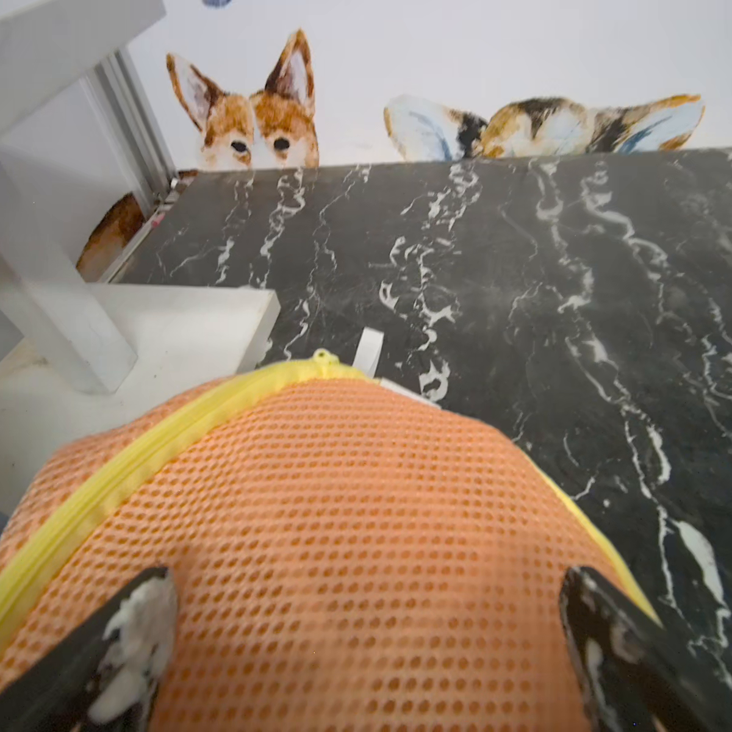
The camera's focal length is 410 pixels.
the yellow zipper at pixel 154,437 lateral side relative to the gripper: left
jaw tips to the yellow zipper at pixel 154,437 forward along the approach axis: 1.4 in
